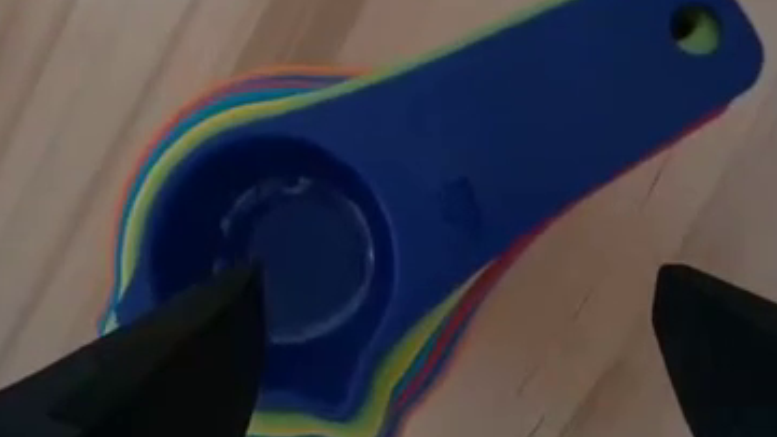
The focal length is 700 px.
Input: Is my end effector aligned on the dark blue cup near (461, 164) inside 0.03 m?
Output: Yes
